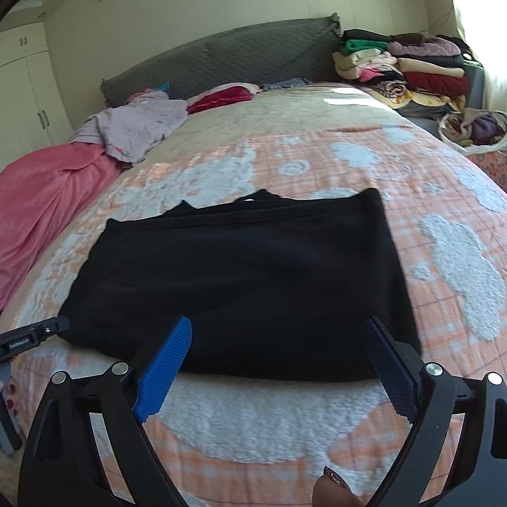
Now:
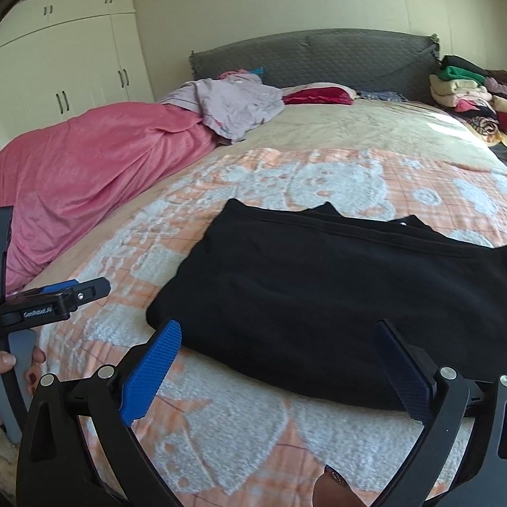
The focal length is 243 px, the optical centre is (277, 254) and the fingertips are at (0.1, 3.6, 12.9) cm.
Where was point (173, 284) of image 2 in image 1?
[69, 298]
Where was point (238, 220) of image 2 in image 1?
[115, 235]
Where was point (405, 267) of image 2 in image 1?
[241, 239]
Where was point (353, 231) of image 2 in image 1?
[199, 219]
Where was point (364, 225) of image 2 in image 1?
[210, 211]
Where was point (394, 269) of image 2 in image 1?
[229, 243]
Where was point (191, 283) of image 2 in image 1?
[87, 297]
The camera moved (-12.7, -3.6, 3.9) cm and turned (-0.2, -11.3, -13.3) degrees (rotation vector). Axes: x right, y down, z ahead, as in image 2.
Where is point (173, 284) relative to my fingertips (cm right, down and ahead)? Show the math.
Same point in image 1: (69, 298)
Lens distortion: too large to triangulate
Depth by eye ≈ 25.9 cm
Right of the camera ≈ -11.9 cm
Down from the camera ≈ 3.4 cm
Offset = (right, down, depth) - fingertips = (-11.9, 3.4, 25.9) - (0.1, 3.6, 12.9) = (-12.0, -0.2, 13.0) cm
Between the fingers? no
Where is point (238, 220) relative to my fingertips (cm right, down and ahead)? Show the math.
Same point in image 1: (115, 235)
Lens distortion: too large to triangulate
Depth by eye ≈ 33.4 cm
Right of the camera = (x - centre x) × depth / focal length = (238 - 277) × 33.4 / 243 = -5.4 cm
Down from the camera = (y - centre y) × depth / focal length = (220 - 254) × 33.4 / 243 = -4.7 cm
Offset = (right, down, depth) - fingertips = (-5.4, -4.7, 33.4) - (0.1, 3.6, 12.9) = (-5.5, -8.3, 20.5) cm
Between the fingers? no
